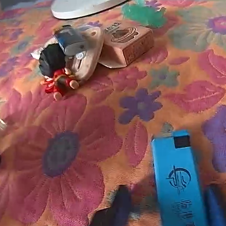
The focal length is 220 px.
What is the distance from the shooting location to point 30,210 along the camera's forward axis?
13.4 centimetres

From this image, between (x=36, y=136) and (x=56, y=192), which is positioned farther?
(x=36, y=136)

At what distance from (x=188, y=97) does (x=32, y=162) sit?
12.6cm

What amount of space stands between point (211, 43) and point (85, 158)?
0.492ft

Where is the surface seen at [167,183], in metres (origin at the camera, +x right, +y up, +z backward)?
(0.025, -0.033, -0.099)

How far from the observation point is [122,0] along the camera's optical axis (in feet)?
0.962

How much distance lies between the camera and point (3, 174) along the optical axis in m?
0.161

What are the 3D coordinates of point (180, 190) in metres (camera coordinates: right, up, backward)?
(0.030, -0.036, -0.095)

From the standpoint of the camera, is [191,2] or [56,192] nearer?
[56,192]

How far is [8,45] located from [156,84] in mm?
264

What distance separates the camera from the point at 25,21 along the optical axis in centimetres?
36.7

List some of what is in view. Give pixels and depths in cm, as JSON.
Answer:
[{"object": "blue lighter", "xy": [182, 203], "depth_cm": 9.1}, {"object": "flowered cloth", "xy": [76, 109], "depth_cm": 17.9}]

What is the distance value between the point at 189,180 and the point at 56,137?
106 mm

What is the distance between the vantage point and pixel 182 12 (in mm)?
240

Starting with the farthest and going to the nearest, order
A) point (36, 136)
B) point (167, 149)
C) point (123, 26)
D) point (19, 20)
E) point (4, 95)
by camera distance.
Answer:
1. point (19, 20)
2. point (4, 95)
3. point (123, 26)
4. point (36, 136)
5. point (167, 149)

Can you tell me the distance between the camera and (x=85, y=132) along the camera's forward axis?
0.161 metres

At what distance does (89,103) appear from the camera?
0.587 ft

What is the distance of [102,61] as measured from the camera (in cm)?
19.7
